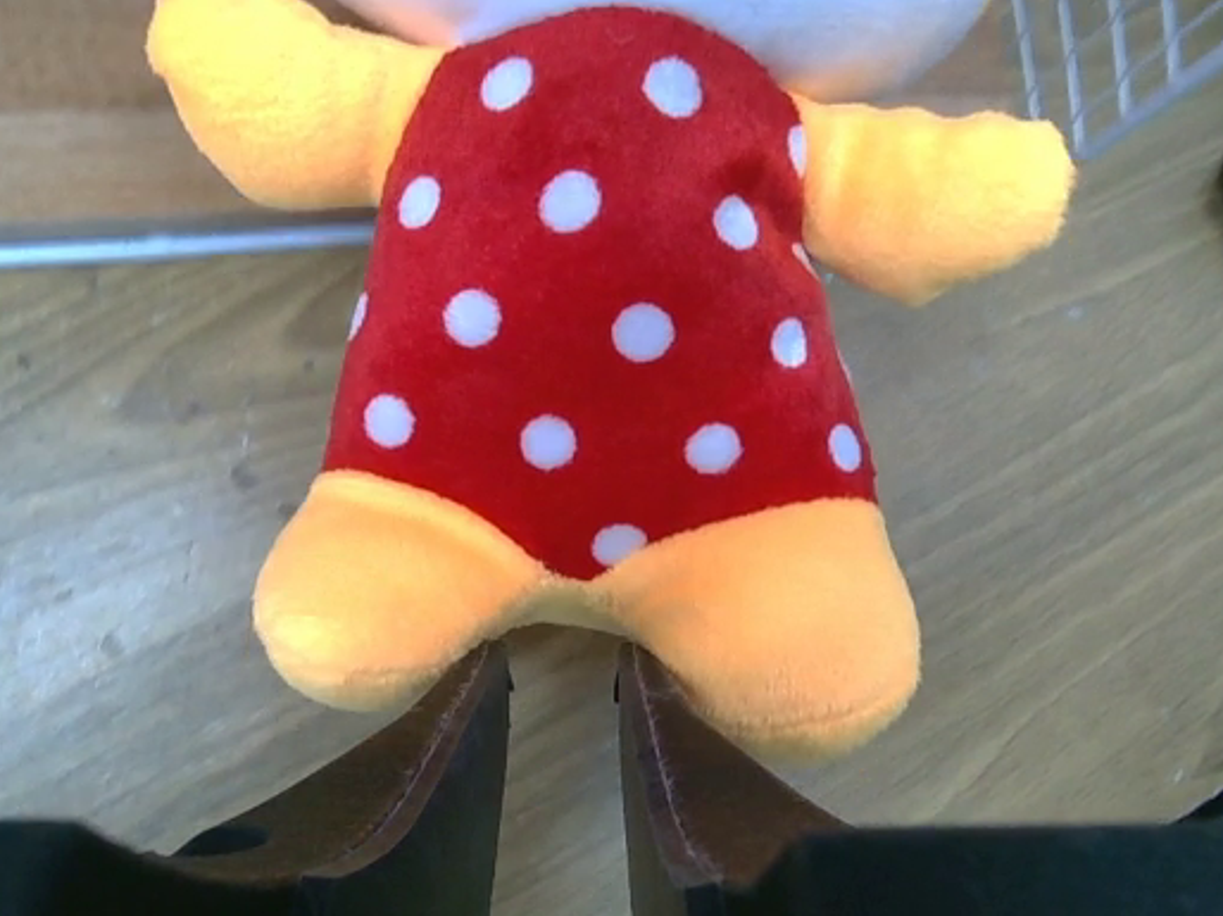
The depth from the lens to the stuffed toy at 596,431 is 12.8 cm.
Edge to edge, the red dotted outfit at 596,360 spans 6.7 cm.
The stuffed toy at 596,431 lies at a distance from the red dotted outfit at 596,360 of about 1.0 cm.
